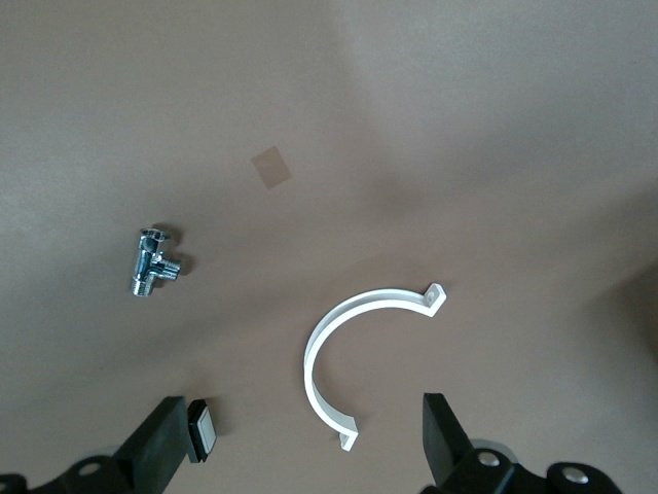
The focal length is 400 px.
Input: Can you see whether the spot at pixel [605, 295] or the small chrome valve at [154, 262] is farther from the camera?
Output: The spot at pixel [605, 295].
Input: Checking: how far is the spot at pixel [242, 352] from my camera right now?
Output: 391mm.
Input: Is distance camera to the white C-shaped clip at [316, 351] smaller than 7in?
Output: No.
